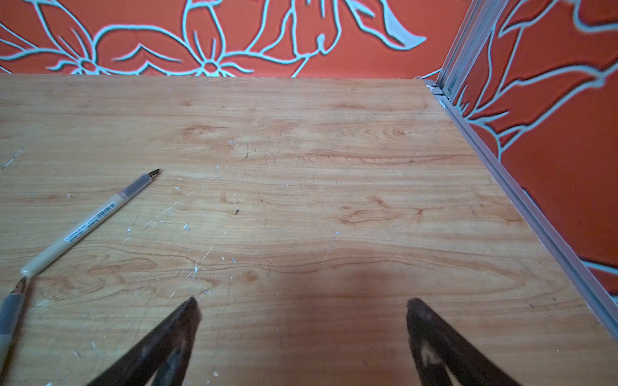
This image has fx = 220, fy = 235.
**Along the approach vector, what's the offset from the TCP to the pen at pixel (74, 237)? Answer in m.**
0.090 metres.

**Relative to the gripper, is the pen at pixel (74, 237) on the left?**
Yes

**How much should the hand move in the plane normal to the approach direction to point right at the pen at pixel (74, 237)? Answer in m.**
Left by 0.197 metres, down by 0.035 metres.

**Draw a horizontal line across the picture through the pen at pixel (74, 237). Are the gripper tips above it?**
No.

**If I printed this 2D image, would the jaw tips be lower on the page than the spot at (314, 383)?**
No.

